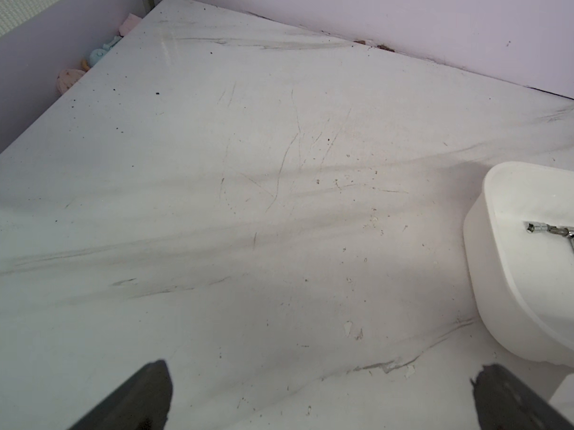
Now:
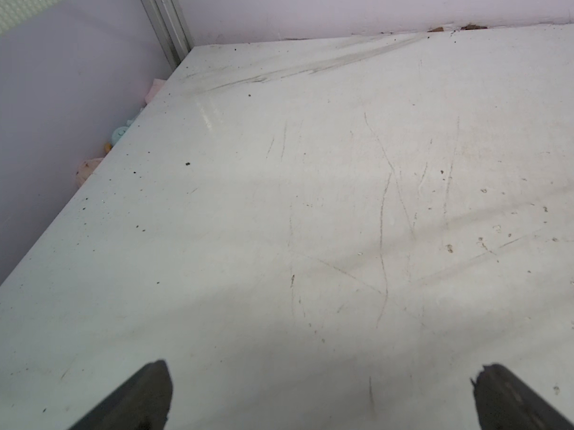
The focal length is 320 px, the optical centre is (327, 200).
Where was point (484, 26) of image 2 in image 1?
[392, 49]
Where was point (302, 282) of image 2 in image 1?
[228, 183]
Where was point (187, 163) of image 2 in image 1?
[157, 93]
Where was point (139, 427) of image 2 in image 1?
on the gripper
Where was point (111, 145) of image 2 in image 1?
[90, 62]
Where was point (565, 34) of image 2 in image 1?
[438, 71]
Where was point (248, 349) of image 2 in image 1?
[190, 210]
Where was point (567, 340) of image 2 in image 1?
[358, 232]
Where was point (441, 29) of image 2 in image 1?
[363, 42]
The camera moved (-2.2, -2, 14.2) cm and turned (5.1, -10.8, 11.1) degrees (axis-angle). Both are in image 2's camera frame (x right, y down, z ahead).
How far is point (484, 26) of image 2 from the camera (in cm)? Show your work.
Match in image 1: (392, 49)
Lens distortion: small, but non-square pixels can throw off triangulation
Estimated depth ≈ 37.0 cm
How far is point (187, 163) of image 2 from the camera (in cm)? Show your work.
Match in image 1: (157, 93)
Lens distortion: small, but non-square pixels can throw off triangulation
Estimated depth ≈ 27.6 cm
